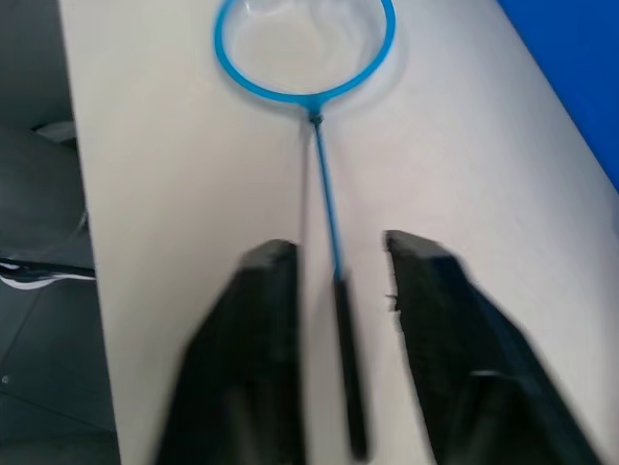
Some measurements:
which farther point column 279, row 264 vs point column 600, row 180 - point column 600, row 180
point column 295, row 38 depth estimate - 7.4 inches
depth at point column 310, row 119 - 6.8 inches
point column 536, row 376/point column 357, row 43 closer to camera - point column 536, row 376
point column 265, row 42 camera range - 7.4 inches
point-to-point distance point column 357, row 43–point column 310, row 119 - 1.9 inches
